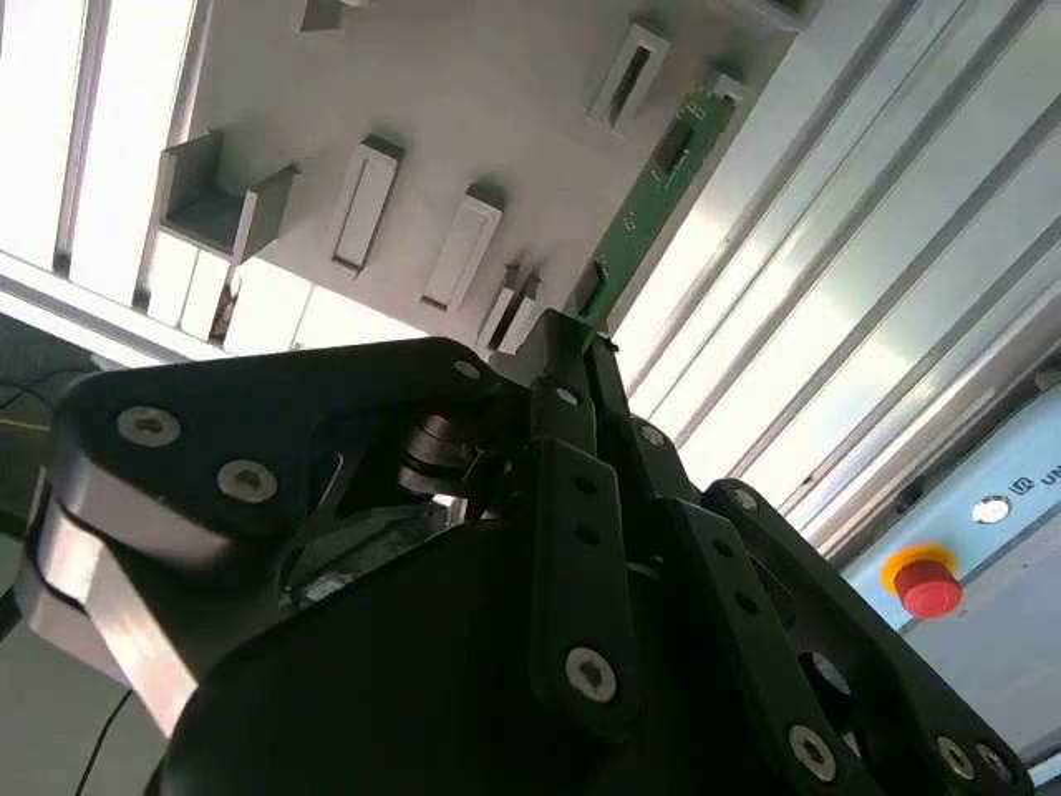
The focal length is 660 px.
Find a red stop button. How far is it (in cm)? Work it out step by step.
Location: (930, 592)
Edges: (914, 561), (942, 616)
Apparent span = sqrt((942 - 914)^2 + (616 - 561)^2) = 62 px
Real span: about 2.9 cm
Depth = focal length * real span / apparent span = 660 * 2.9 / 62 = 30.9 cm
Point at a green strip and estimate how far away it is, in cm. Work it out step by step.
Location: (702, 120)
Edges: (579, 317), (716, 95)
Apparent span = sqrt((716 - 579)^2 + (317 - 95)^2) = 261 px
Real span: about 6.2 cm
Depth = focal length * real span / apparent span = 660 * 6.2 / 261 = 15.7 cm
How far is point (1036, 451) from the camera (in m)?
0.298
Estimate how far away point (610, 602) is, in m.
0.076
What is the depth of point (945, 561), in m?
0.333
